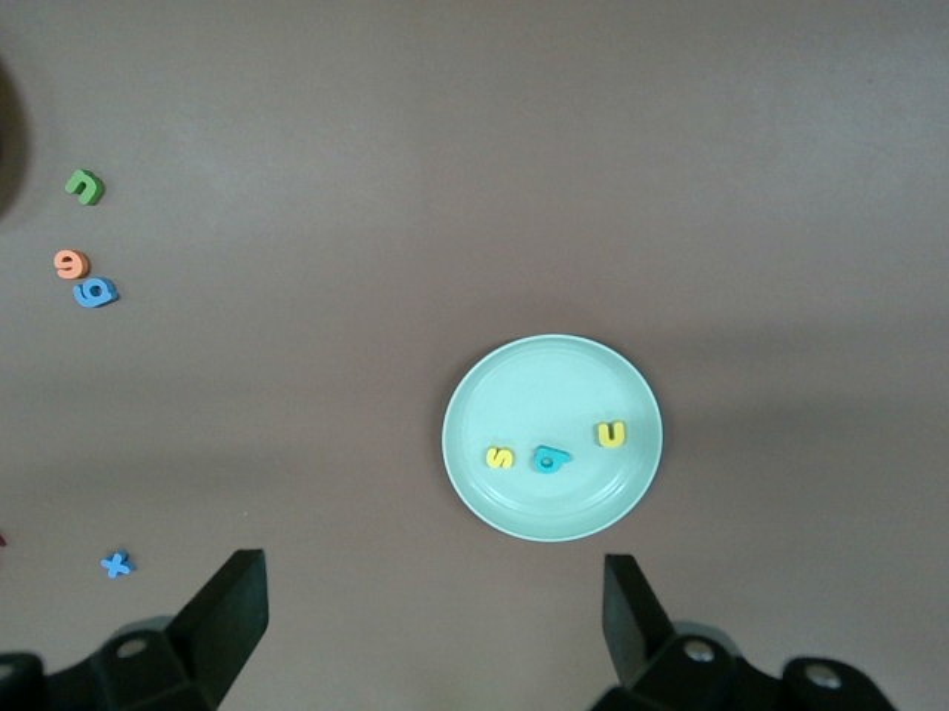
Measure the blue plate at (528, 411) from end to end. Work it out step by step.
Real span ≈ 19.7 cm
Endpoints: (442, 438), (662, 438)
Span in the image = 662 - 442 = 220 px
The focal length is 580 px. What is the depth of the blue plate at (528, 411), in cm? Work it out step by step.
Distance from the camera = focal length * real span / span in the image = 580 * 19.7 / 220 = 51.9 cm
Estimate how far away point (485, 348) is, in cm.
52.5
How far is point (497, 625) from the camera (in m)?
0.589
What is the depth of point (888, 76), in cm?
46.4
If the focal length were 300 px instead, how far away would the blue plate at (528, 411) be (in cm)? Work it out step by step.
Distance from the camera = focal length * real span / span in the image = 300 * 19.7 / 220 = 26.9 cm
